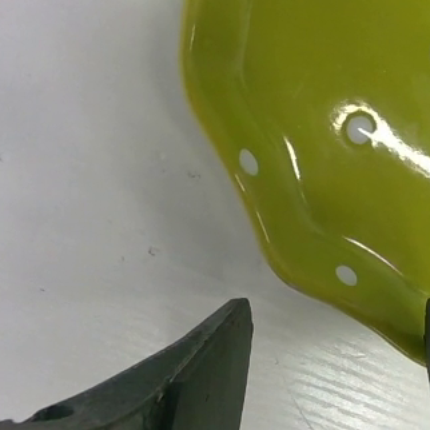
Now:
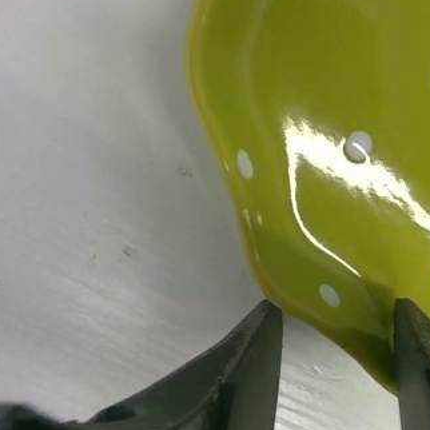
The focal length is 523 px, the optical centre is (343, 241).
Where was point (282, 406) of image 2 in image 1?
[308, 384]
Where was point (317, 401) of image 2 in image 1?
[343, 377]
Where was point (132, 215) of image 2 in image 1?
[151, 218]
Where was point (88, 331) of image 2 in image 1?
[126, 325]
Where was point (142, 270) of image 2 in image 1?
[166, 267]
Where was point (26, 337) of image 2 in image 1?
[73, 334]
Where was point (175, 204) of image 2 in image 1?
[188, 204]
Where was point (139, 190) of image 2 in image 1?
[154, 194]
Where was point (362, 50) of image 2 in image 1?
[341, 37]
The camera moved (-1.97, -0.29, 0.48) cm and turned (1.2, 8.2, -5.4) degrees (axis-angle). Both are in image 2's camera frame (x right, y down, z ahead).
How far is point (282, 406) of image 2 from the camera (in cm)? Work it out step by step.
Same point in image 1: (308, 384)
Lens distortion: small
Corrected for the turn = (308, 384) rotated by (-1.2, -8.2, 5.4) degrees = (217, 392)
Disparity in x = 217 − 282 = -65 px
Pixels from centre = 217 − 343 = -126 px
Depth = (focal length × move right − pixels from centre × move ahead) ÷ disparity = (523 × (-1.97) − (-126) × 0.48) ÷ (-65) = (-1030.31 − (-60.48)) ÷ (-65) = -969.83 ÷ (-65) = 14.9 cm
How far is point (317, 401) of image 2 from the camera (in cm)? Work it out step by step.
Same point in image 1: (343, 377)
Lens distortion: small
Corrected for the turn = (343, 377) rotated by (-1.2, -8.2, 5.4) degrees = (254, 386)
Disparity in x = 254 − 317 = -63 px
Pixels from centre = 254 − 343 = -89 px
Depth = (focal length × move right − pixels from centre × move ahead) ÷ disparity = (523 × (-1.97) − (-89) × 0.48) ÷ (-63) = (-1030.31 − (-42.72)) ÷ (-63) = -987.59 ÷ (-63) = 15.7 cm
